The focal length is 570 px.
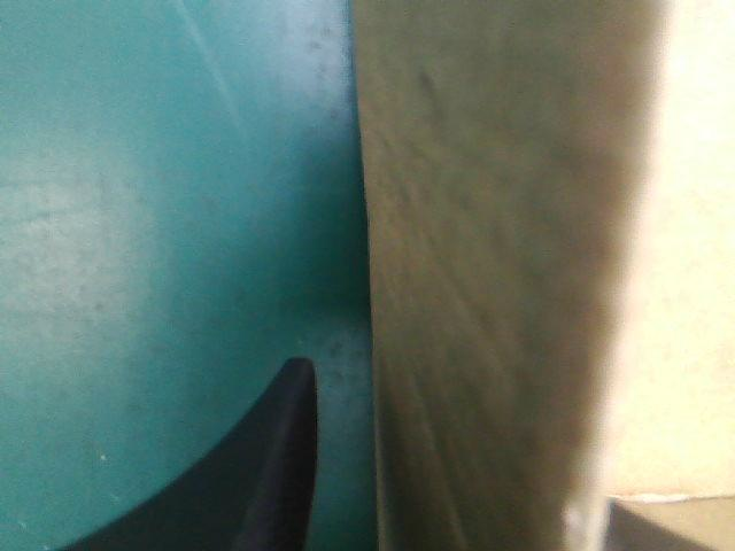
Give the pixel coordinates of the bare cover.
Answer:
[488,253]

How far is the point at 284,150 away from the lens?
0.494 feet

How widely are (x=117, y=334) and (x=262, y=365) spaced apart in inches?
1.61

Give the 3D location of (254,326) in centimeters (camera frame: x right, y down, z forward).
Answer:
(-3.1, 2.3, 16.1)

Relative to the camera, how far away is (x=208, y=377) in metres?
0.164

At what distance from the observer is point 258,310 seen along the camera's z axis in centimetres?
16.0

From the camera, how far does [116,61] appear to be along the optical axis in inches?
5.68

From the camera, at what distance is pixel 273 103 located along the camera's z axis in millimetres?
148

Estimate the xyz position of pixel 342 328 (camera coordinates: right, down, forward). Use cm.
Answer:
(-0.6, 2.3, 16.2)

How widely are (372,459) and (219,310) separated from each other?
6.5 cm

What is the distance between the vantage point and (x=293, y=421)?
0.297 ft

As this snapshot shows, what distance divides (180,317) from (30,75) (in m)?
0.072

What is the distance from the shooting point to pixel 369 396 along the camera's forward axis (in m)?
0.168

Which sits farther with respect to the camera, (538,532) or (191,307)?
(191,307)

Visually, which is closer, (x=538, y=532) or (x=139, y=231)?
(x=538, y=532)

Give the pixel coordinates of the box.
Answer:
(494,288)

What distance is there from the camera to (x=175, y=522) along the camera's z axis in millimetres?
63
